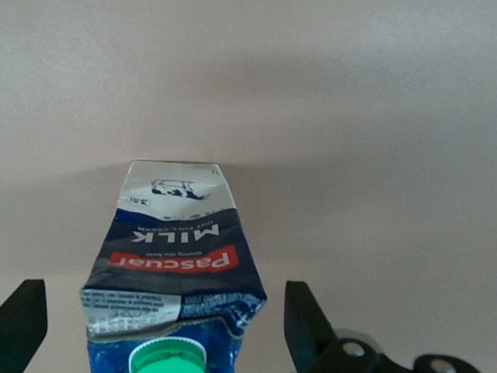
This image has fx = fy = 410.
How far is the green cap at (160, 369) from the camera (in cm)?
15.9
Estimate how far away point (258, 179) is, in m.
0.34
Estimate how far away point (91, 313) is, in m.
0.15
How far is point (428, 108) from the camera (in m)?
0.33
